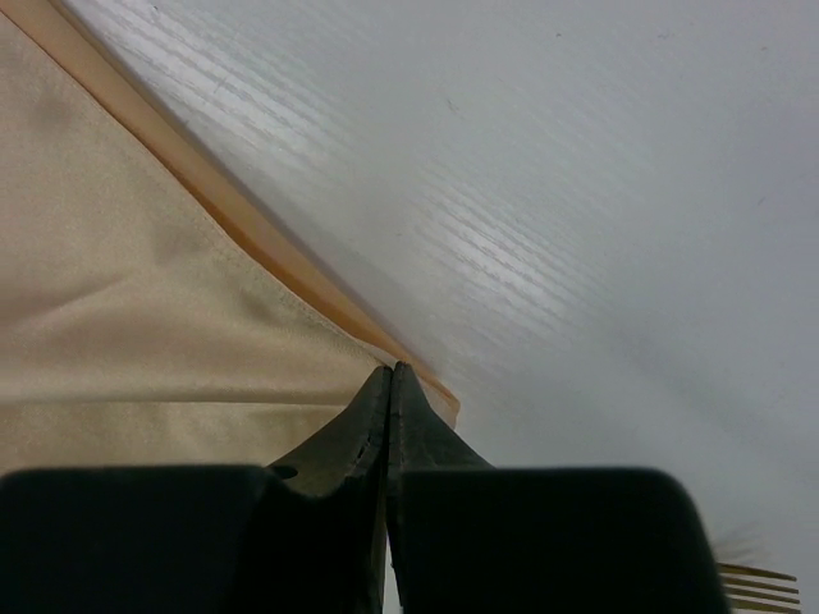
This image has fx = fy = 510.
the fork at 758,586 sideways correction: Right by 15.8 centimetres
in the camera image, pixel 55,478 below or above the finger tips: Below
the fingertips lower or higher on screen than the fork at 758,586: Higher
